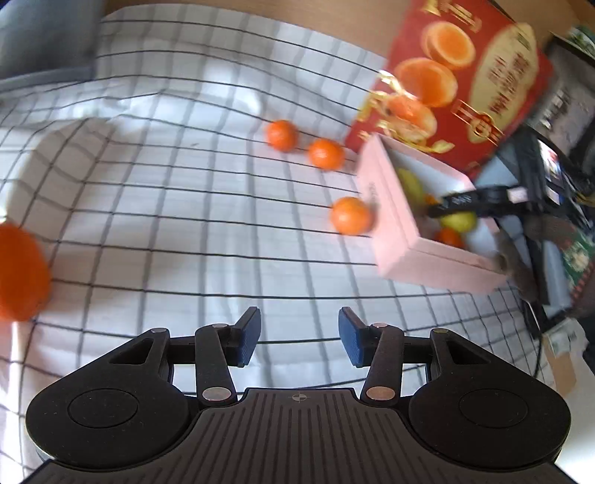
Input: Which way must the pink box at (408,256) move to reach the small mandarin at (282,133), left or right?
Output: left
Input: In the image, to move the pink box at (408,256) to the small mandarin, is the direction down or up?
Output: up
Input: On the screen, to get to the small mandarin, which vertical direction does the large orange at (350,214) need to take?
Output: up
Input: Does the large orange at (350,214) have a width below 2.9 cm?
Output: no
